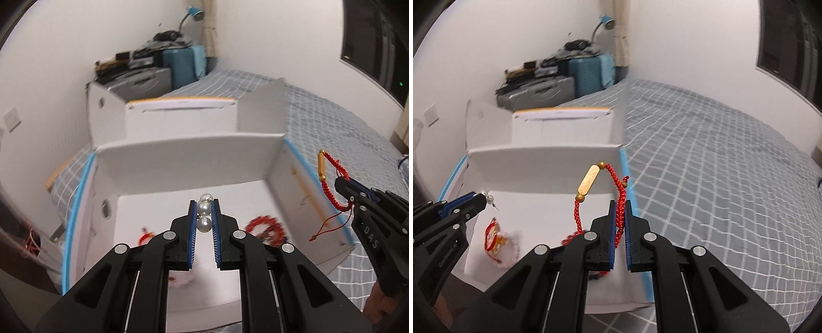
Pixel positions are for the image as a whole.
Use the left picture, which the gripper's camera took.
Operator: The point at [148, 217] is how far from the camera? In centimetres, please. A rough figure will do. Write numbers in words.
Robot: Twenty-six centimetres
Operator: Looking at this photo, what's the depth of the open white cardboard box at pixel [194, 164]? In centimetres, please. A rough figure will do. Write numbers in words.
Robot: Twenty-seven centimetres
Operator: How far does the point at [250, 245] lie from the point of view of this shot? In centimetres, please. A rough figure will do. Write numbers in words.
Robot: Seven centimetres
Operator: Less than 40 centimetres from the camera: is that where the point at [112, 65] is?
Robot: No
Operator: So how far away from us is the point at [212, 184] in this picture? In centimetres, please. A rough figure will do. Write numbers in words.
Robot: Thirty-two centimetres
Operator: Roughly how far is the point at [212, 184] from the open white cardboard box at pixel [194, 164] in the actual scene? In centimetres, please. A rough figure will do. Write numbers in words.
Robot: Seven centimetres
